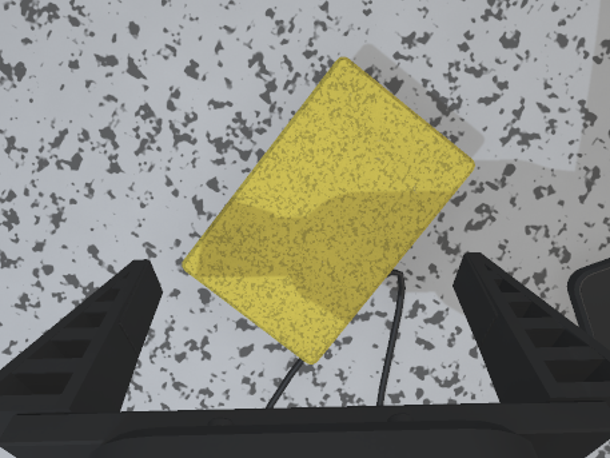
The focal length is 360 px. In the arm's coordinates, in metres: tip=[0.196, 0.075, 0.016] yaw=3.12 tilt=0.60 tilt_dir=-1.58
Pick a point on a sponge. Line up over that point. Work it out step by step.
Sponge: pixel (327, 211)
Going straight down, the gripper lands at: (308, 254)
Offset right in the image ≈ 0.009 m
Offset up in the image ≈ 0.017 m
Image right, in the arm's axes = (cos(yaw), sin(yaw)) = (cos(3.12), sin(3.12)) = (-1.000, 0.022)
Image up, in the arm's axes = (-sin(yaw), cos(yaw)) = (-0.022, -1.000)
Move = offset right × image right + offset up × image up = 0.009 × (-1.000, 0.022) + 0.017 × (-0.022, -1.000) = (-0.009, -0.017) m
Target = tip + move = (0.196, 0.075) + (-0.009, -0.017) = (0.187, 0.058) m
Length of the move = √((-0.009)² + (-0.017)²) = 0.019 m
Lined up before moving (within 0.02 m)? 0.019 < 0.02, so yes
